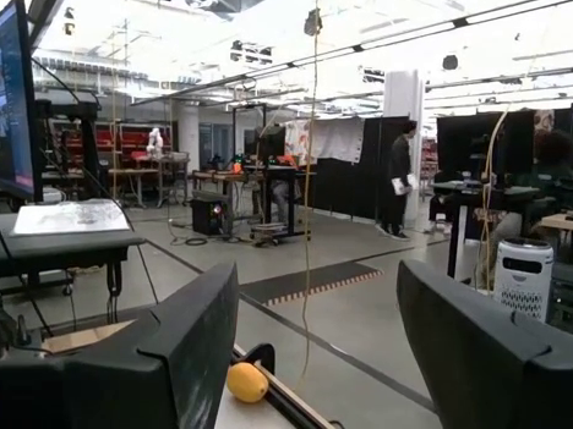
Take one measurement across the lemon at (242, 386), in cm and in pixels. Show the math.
Physical size ≈ 5.0 cm
Opposite edges: (234, 395), (259, 370)
Size in pixels = sqrt((259 - 234)^2 + (395 - 370)^2) = 35 px
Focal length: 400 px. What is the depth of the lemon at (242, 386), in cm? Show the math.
Depth = focal length * physical size / size in pixels = 400 * 5.0 / 35 = 57.1 cm
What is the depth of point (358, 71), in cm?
522.8
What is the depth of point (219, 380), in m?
0.089
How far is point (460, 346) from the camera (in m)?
0.076
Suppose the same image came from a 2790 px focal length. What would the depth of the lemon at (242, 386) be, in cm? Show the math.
Depth = focal length * physical size / size in pixels = 2790 * 5.0 / 35 = 398.6 cm
